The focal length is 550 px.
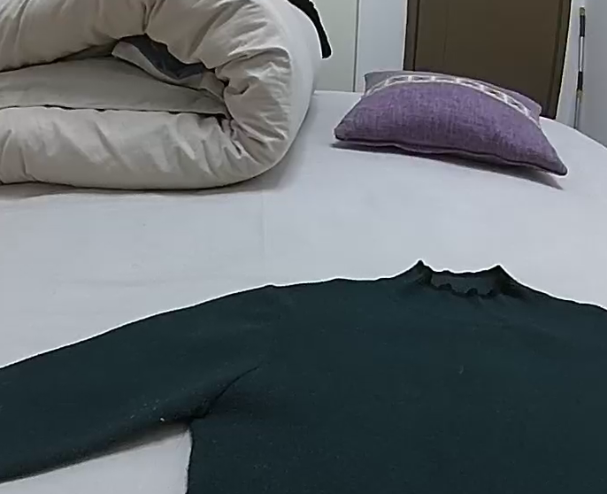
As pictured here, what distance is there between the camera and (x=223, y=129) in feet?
2.524

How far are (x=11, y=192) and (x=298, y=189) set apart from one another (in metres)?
0.468

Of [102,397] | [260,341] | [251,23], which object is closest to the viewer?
[102,397]

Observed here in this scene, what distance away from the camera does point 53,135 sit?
0.749m

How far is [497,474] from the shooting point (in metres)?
0.328

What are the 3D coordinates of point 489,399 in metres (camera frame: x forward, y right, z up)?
(0.397, 0.151, -0.113)

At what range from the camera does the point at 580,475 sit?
0.328m

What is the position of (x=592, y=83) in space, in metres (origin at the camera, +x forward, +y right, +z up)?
(2.528, 1.555, 0.958)

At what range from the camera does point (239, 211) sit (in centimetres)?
71.8

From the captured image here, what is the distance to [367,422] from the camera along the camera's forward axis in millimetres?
368

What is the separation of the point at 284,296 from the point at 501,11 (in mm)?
2747

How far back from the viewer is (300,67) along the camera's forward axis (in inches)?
29.88

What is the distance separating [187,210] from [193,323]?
0.280m

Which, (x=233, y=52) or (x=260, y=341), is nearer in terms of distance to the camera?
(x=260, y=341)

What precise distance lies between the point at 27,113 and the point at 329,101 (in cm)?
83.5

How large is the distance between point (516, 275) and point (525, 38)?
8.508 feet

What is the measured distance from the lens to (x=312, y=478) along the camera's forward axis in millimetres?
320

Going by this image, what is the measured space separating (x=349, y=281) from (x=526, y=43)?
2731 millimetres

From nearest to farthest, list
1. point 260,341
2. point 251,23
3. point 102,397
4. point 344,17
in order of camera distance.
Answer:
point 102,397
point 260,341
point 251,23
point 344,17

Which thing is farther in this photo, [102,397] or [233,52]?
[233,52]

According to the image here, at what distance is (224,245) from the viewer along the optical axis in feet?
2.049

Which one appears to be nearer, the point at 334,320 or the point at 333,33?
the point at 334,320

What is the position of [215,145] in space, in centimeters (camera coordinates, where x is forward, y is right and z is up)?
(75.1, -12.0, 14.7)
